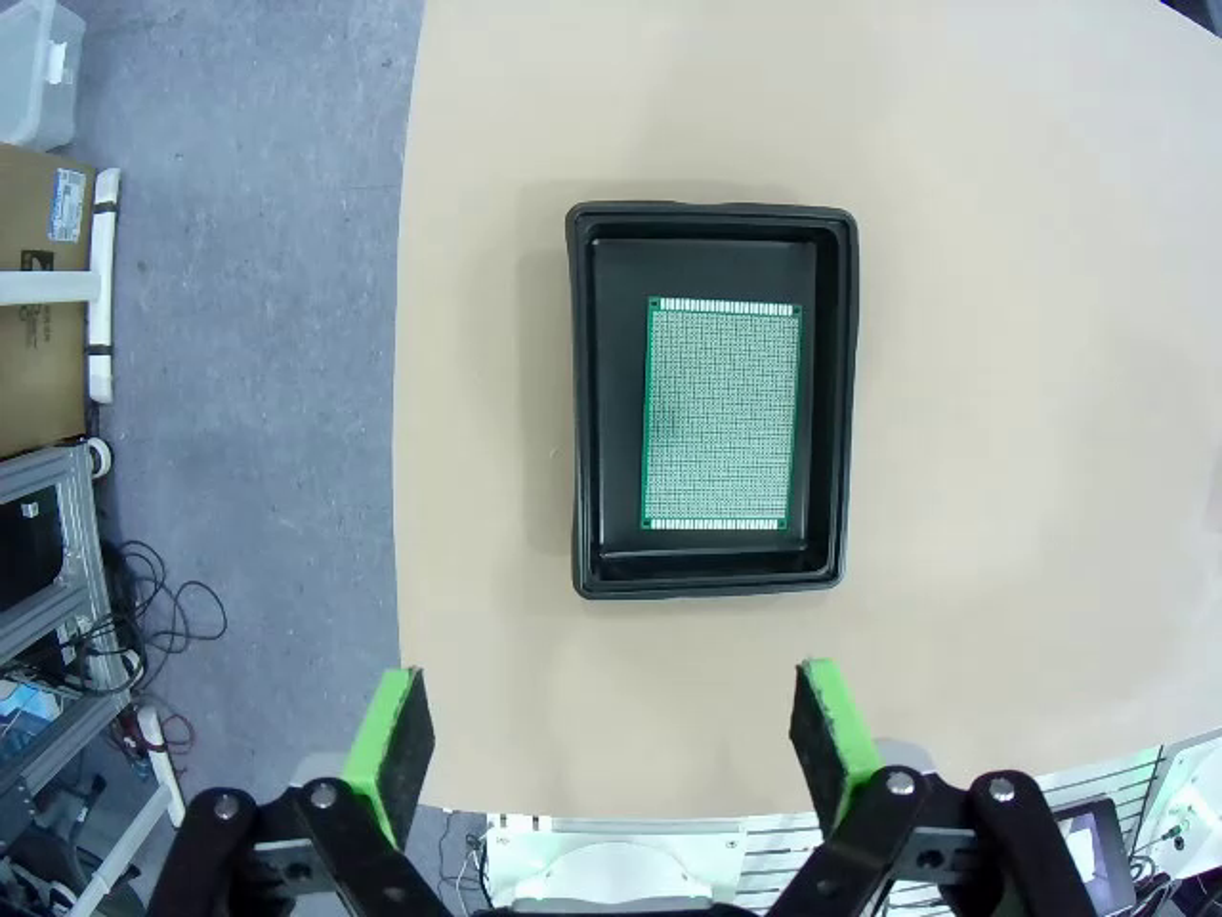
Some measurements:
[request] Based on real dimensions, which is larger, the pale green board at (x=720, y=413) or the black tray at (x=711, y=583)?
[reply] the black tray
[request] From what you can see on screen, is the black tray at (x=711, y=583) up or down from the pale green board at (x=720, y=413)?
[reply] down
